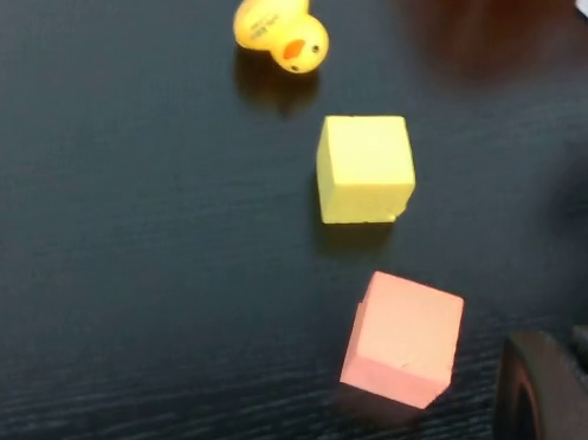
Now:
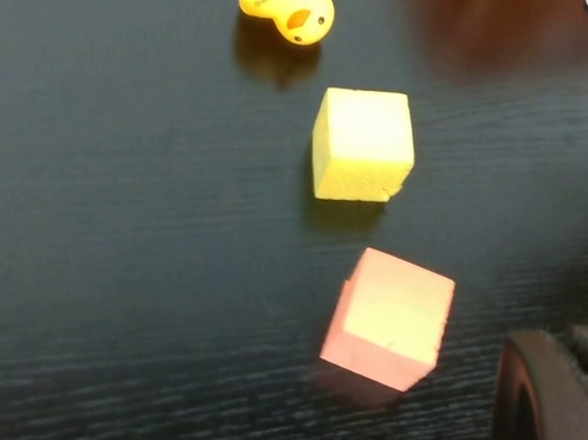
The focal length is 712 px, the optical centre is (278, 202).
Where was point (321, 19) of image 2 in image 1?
[315, 48]
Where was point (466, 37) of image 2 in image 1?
[462, 51]
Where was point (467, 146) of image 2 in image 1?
[470, 160]
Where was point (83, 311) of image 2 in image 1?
[108, 351]
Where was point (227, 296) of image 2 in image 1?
[245, 326]
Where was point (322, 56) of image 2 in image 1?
[320, 81]
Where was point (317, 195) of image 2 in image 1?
[325, 221]
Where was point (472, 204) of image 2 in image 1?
[478, 217]
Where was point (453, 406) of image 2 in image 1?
[472, 419]
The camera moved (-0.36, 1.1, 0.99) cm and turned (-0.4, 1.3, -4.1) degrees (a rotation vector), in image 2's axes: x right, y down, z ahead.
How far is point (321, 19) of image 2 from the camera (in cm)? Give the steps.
In image 1: (315, 48)
Lens distortion: small
Corrected for the turn = (315, 48) rotated by (0.4, -1.3, 4.1) degrees = (310, 45)
Shift in y = 45 - 19 = 26 px
Pixels from centre = 45 - 202 = -157 px
Depth = (focal length · move down - pixels from centre · move ahead) / shift = (712 · 1.1 - (-157) · 0.99) / 26 = (783.2 - (-155.43)) / 26 = 938.63 / 26 = 36.1 cm
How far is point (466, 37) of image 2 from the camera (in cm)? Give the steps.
In image 1: (462, 51)
Lens distortion: small
Corrected for the turn = (462, 51) rotated by (0.4, -1.3, 4.1) degrees = (456, 60)
Shift in y = 60 - 37 = 23 px
Pixels from centre = 60 - 202 = -142 px
Depth = (focal length · move down - pixels from centre · move ahead) / shift = (712 · 1.1 - (-142) · 0.99) / 23 = (783.2 - (-140.58)) / 23 = 923.78 / 23 = 40.2 cm
